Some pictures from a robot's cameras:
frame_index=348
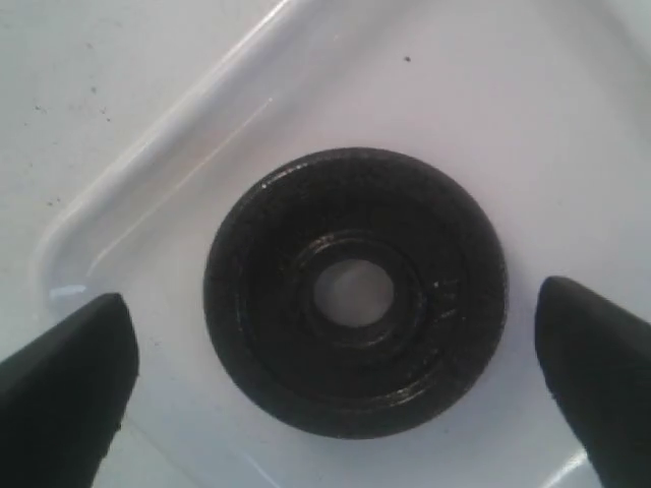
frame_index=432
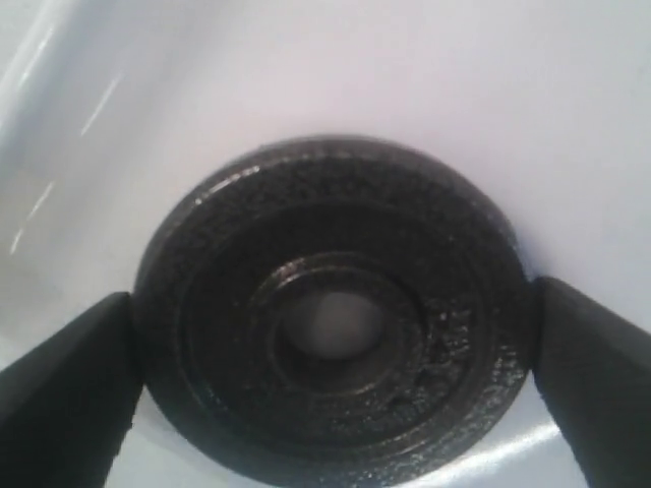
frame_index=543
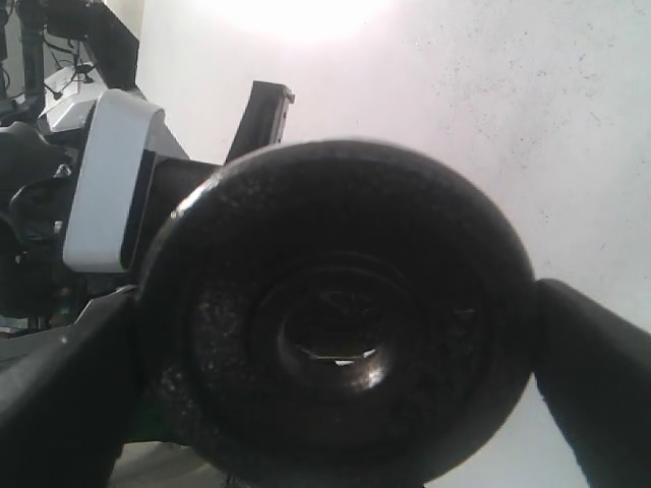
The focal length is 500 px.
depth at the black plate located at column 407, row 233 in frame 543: 0.098 m
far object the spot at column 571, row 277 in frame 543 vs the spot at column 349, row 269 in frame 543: The spot at column 571, row 277 in frame 543
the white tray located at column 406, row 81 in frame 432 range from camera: 0.105 m
